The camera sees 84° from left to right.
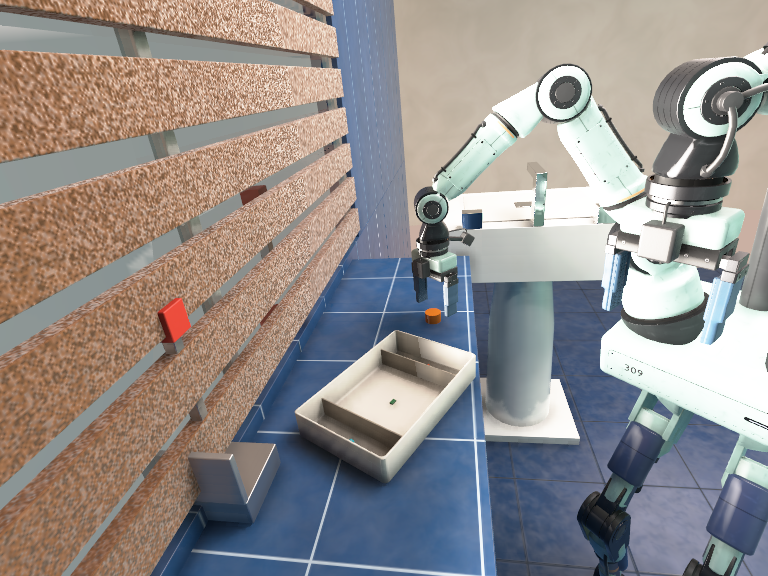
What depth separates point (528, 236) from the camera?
126.6 cm

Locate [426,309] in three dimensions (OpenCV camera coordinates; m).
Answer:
(0.103, 0.052, 1.028)

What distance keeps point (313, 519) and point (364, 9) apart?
1754 mm

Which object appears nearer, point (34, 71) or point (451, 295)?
point (34, 71)

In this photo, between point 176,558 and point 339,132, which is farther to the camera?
point 339,132

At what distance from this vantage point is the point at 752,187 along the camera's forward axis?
12.123 feet

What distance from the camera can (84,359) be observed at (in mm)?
373

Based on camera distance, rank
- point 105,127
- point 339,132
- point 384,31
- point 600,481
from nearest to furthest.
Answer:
point 105,127, point 339,132, point 600,481, point 384,31

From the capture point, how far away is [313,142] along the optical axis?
98.8 centimetres

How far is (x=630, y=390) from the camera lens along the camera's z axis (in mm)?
1879

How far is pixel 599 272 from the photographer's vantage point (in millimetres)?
1283

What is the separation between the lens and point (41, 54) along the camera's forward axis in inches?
13.37

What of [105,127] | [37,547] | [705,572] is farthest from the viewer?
[705,572]

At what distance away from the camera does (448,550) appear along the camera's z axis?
50.1 centimetres

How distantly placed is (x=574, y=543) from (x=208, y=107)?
59.17 inches

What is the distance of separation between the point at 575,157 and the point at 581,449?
126.0 cm

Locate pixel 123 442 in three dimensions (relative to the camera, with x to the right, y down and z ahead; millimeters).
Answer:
(-253, 150, 414)

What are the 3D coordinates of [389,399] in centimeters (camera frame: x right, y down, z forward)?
(1.0, 19.5, 74.4)

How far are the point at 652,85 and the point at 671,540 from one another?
3.515 m

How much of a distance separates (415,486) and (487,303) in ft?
7.273

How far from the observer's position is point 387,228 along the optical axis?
2079mm

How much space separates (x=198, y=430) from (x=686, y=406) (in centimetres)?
81.9

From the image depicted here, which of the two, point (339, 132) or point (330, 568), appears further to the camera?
point (339, 132)
